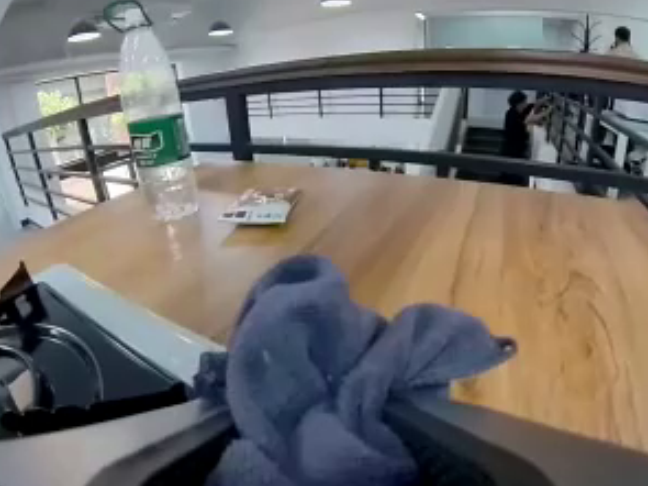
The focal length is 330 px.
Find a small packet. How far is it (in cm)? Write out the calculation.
Position in the image: (260, 205)
Opposite edges: (226, 208), (292, 205)
Size in pixels = √((292 − 226)² + (208 − 205)²) = 66 px
Physical size ≈ 9.6 cm
Depth = focal length × physical size ÷ size in pixels = 330 × 9.6 ÷ 66 = 48.0 cm
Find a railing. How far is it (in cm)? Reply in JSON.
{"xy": [587, 84], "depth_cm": 49.6}
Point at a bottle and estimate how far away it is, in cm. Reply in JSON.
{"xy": [148, 89], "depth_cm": 42.3}
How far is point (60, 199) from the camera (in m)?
2.442
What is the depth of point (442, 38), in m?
4.910
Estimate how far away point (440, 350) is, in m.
0.110
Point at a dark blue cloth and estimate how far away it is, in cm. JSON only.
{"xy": [310, 372], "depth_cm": 8.5}
